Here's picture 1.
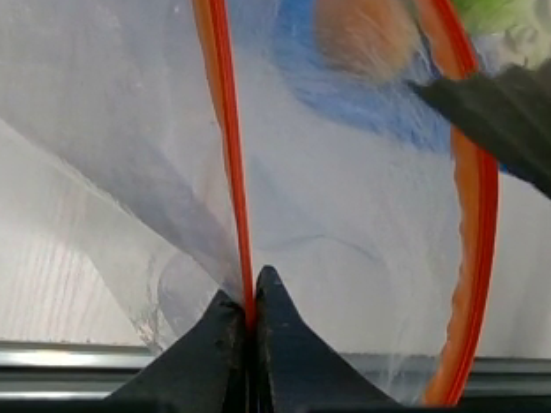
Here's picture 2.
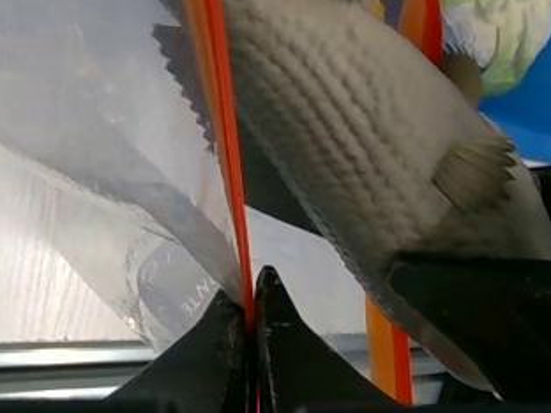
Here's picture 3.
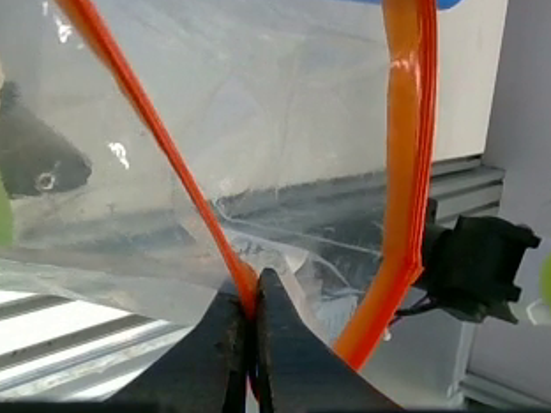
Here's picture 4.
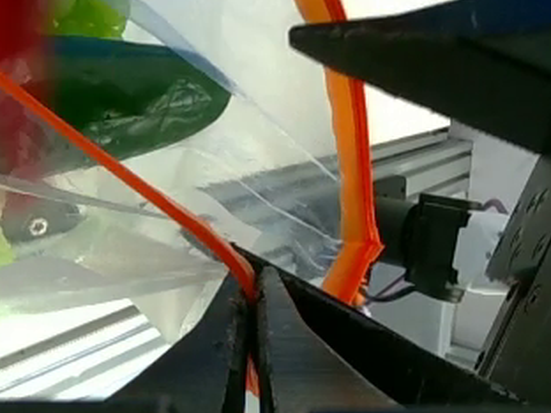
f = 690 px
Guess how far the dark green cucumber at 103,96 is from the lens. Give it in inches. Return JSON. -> {"value_in": 8.0}
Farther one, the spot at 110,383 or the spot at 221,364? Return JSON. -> {"value": "spot at 110,383"}
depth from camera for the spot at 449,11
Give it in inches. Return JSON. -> {"value_in": 6.8}
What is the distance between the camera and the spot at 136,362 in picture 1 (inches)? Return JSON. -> {"value_in": 15.8}
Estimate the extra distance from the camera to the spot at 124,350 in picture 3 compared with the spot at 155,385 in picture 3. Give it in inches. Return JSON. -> {"value_in": 13.7}
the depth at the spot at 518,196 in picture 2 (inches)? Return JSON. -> {"value_in": 6.1}
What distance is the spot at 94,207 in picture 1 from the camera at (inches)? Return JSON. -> {"value_in": 14.2}
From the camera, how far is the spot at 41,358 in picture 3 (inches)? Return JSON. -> {"value_in": 15.1}
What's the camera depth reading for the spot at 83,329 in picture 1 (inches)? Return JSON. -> {"value_in": 14.9}
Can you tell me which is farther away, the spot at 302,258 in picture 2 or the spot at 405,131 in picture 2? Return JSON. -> {"value": "spot at 302,258 in picture 2"}
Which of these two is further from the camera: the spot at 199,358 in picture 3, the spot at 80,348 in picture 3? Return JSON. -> {"value": "spot at 80,348 in picture 3"}
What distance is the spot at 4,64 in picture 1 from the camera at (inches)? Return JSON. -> {"value_in": 12.6}
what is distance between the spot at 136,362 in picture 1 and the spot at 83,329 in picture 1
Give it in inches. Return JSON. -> {"value_in": 1.7}
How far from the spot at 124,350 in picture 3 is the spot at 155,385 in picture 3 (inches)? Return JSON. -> {"value_in": 14.4}
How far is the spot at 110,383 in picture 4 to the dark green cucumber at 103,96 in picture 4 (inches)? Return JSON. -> {"value_in": 11.6}
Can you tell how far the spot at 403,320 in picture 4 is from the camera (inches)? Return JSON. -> {"value_in": 32.5}
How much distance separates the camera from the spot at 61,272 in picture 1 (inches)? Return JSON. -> {"value_in": 14.2}
